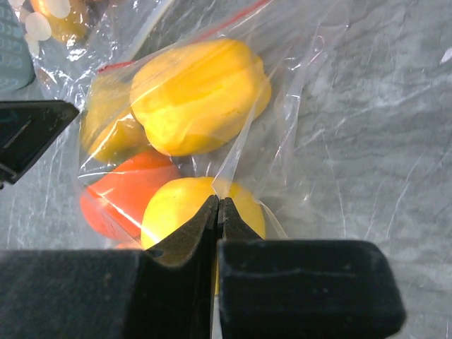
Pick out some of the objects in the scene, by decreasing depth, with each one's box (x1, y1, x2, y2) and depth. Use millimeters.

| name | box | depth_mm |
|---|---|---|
| clear plastic bag | [10, 0, 174, 109] | 327 |
| yellow bell pepper | [30, 0, 90, 44] | 315 |
| clear plastic bag | [78, 0, 349, 248] | 181 |
| yellow bell pepper | [141, 177, 266, 249] | 181 |
| yellow bell pepper | [131, 39, 271, 156] | 177 |

